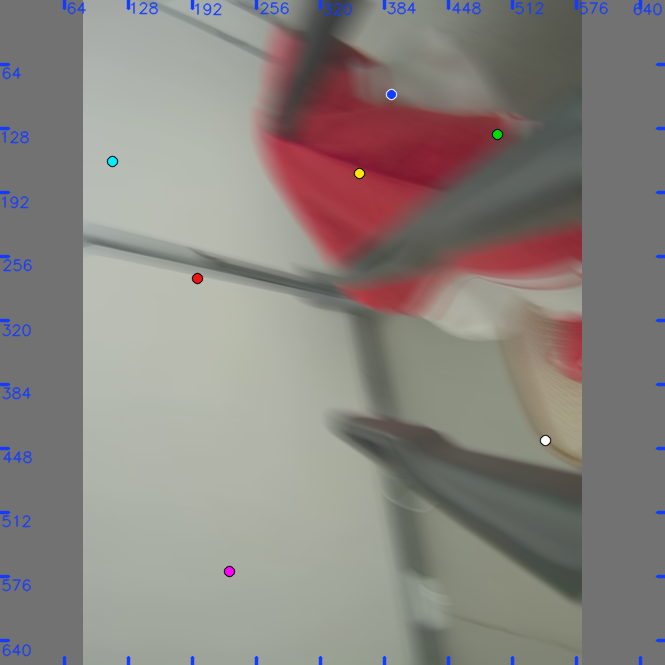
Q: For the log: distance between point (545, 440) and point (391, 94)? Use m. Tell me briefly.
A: Going straight from point (545, 440) to point (391, 94) covers 0.407 m.
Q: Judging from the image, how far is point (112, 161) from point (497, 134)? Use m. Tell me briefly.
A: Measured point to point, point (112, 161) and point (497, 134) are 0.920 m apart.
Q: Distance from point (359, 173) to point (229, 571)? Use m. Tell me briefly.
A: Taking depth into account, point (229, 571) and point (359, 173) are 0.632 m apart.
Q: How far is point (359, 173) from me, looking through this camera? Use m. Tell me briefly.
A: Measured from the camera, point (359, 173) is 0.186 m away.
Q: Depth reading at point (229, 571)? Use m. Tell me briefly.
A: In camera coordinates, point (229, 571) has a depth of 0.544 m.
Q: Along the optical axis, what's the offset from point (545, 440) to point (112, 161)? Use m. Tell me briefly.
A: How much farther point (112, 161) is than point (545, 440) from the camera: 0.389 m.
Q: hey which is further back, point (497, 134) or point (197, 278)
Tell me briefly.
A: Comparing how far point (497, 134) and point (197, 278) are from the camera, the farther is point (197, 278).
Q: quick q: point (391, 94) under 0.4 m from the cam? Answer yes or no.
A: Yes
